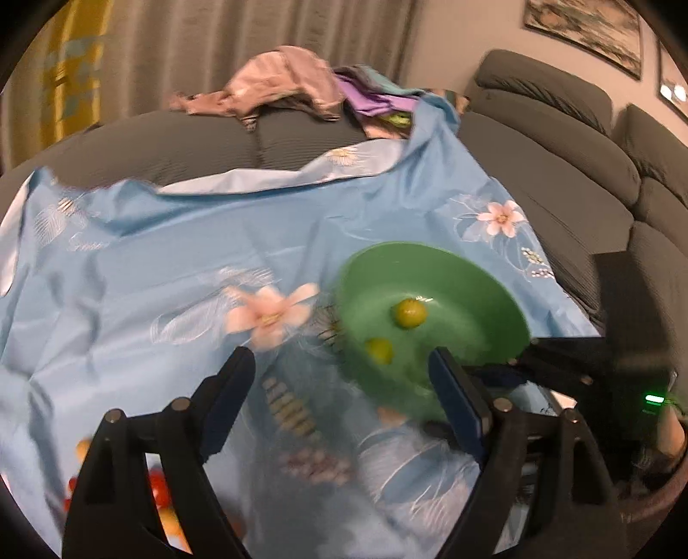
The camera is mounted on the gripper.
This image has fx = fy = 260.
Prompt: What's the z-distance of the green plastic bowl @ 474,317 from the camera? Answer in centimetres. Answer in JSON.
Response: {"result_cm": 29.6}

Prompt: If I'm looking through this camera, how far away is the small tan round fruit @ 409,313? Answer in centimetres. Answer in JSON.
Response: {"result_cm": 28.5}

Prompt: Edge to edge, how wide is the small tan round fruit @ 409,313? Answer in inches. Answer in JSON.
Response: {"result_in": 1.5}

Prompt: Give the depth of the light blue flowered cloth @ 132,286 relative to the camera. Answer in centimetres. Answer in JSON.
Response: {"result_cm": 26.6}

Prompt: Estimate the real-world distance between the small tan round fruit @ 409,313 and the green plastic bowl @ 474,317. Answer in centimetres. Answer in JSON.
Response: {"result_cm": 8.8}

